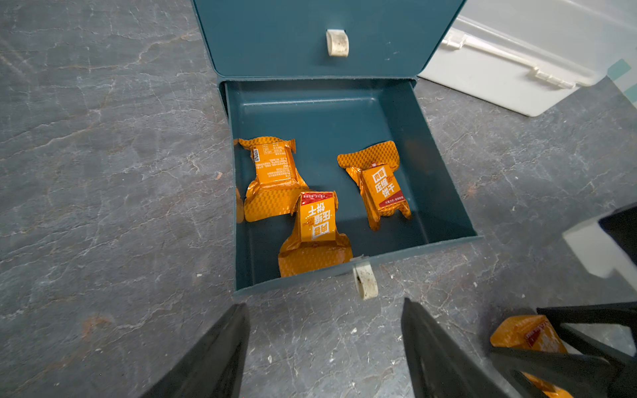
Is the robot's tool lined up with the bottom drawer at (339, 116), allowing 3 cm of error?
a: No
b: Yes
a
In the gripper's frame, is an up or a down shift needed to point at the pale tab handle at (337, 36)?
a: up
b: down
a
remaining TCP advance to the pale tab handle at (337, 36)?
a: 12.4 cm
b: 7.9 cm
a
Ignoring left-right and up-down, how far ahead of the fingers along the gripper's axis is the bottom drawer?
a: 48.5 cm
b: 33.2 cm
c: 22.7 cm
c
